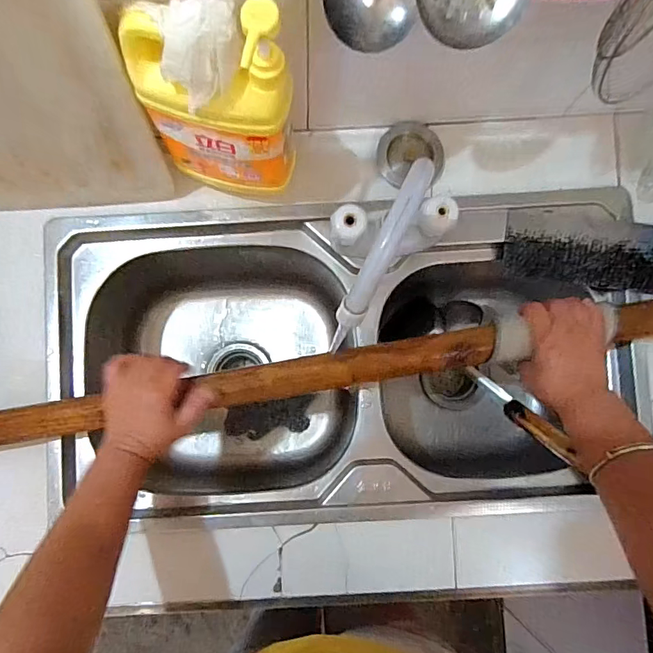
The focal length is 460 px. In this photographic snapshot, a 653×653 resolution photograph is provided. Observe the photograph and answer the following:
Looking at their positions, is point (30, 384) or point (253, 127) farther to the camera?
point (30, 384)

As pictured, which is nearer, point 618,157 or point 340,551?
point 340,551

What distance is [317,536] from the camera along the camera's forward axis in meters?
0.534

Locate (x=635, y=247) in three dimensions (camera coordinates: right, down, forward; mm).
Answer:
(378, -92, 598)

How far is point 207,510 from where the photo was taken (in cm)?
54.0

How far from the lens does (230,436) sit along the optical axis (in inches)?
28.25

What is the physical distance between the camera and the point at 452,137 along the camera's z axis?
62.2cm

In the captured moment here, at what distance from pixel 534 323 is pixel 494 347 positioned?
4.9 cm

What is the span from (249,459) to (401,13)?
1.944 feet

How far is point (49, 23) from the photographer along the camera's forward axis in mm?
380

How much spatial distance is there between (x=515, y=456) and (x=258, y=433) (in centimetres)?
37.8

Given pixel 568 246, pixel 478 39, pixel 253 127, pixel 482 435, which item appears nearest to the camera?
pixel 478 39

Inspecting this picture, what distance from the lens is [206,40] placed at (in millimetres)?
378

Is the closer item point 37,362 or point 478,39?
point 478,39

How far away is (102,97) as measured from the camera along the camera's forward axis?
1.467 feet

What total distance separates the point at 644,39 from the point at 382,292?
345mm

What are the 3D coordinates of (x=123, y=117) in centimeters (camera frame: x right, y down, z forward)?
(-20.6, -20.7, 47.5)

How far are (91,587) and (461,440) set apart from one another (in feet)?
1.800

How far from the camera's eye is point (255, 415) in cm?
71.8

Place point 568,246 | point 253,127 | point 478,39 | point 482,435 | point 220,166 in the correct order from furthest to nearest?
point 482,435 → point 568,246 → point 220,166 → point 253,127 → point 478,39

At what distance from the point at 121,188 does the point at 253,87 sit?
0.253 m

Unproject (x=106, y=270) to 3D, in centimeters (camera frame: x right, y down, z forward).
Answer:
(-29.4, -7.2, 60.3)

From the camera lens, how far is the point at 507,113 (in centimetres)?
61.3
